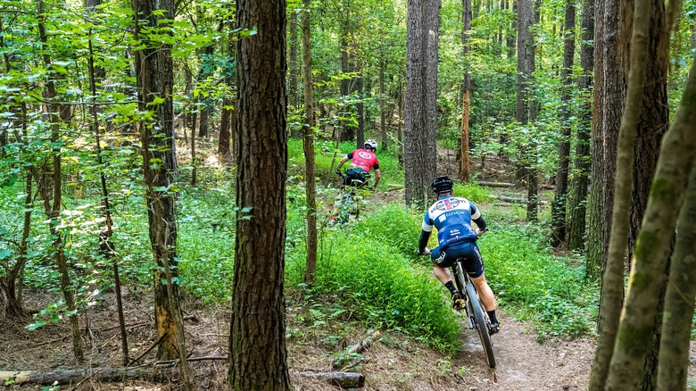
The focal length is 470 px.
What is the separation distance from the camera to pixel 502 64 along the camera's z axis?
23672mm

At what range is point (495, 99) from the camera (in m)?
27.9

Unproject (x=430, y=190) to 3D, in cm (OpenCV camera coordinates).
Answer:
(239, -14, 1370)

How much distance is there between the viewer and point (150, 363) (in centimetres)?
409

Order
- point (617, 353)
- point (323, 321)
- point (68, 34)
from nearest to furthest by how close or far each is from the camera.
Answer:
1. point (617, 353)
2. point (68, 34)
3. point (323, 321)

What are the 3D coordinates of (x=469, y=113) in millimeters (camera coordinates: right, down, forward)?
(6046, -4053, 23500)

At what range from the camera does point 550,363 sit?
5824 mm

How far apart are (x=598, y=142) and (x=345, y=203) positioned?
14.1ft

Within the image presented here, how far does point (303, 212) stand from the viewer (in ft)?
20.7

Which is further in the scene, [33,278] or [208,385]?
[33,278]

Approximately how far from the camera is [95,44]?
145 inches

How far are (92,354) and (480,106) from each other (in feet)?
82.7

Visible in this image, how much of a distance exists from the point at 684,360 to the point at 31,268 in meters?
6.75

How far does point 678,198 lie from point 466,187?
59.5 ft

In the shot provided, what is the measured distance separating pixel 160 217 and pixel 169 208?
1.00 metres

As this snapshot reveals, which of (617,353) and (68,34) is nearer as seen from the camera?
(617,353)

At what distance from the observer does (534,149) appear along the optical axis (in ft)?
43.1

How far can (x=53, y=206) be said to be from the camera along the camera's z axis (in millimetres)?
4098

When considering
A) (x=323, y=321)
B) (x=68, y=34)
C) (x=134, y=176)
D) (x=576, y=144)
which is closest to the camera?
(x=68, y=34)

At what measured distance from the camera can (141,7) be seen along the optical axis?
429cm

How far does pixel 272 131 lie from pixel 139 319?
3.08 metres

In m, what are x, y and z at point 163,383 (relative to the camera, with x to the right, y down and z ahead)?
(-1.50, 1.53, 3.86)
